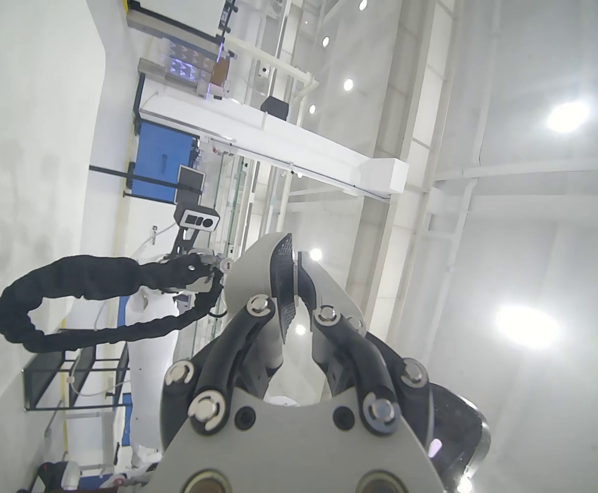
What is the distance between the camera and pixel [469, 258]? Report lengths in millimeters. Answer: Looks like 3638 mm.
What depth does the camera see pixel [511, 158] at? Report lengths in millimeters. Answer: Roughly 3152 mm from the viewpoint.
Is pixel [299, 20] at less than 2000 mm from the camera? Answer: no
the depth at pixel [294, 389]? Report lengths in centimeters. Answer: Somewhere near 491.3 cm.
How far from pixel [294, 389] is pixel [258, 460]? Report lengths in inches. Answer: ~225.1 in
